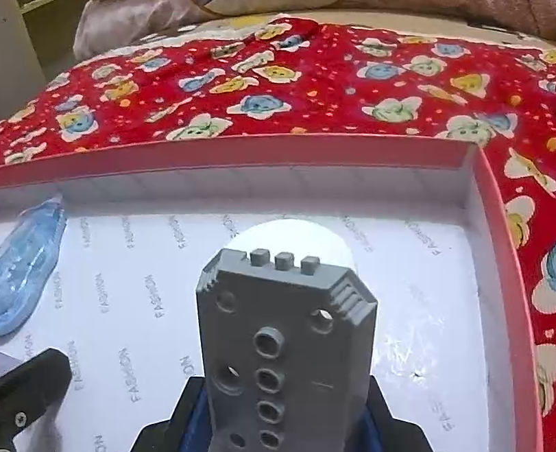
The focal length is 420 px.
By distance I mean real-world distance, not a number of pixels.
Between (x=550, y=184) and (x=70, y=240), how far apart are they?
0.833 feet

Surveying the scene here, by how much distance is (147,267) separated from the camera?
178mm

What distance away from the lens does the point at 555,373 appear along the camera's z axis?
117 mm

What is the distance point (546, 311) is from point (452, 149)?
0.074m

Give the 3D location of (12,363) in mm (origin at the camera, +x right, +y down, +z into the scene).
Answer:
(-108, 52, 139)

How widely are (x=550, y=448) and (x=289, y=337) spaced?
97 millimetres

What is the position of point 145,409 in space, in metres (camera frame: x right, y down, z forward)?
(-0.047, 0.063, 0.133)

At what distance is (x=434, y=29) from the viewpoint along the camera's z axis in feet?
1.561

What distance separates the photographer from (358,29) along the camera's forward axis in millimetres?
404

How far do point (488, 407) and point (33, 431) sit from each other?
0.167 m

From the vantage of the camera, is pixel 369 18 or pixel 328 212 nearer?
pixel 328 212

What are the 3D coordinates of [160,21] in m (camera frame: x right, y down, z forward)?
(-0.197, -0.350, 0.637)

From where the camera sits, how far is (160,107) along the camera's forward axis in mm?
321

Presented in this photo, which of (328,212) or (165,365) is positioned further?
(328,212)

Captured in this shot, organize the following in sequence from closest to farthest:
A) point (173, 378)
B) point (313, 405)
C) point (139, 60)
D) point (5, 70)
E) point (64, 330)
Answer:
point (313, 405) < point (173, 378) < point (64, 330) < point (139, 60) < point (5, 70)

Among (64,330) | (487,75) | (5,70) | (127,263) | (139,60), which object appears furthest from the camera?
(5,70)

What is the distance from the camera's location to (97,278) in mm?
178

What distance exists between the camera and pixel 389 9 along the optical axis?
55.5 centimetres

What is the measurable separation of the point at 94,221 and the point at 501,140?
22.1 centimetres

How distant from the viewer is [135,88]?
36.5cm

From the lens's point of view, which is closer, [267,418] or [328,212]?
[267,418]

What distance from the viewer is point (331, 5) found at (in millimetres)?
576

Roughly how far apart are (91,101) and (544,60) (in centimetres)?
44.9
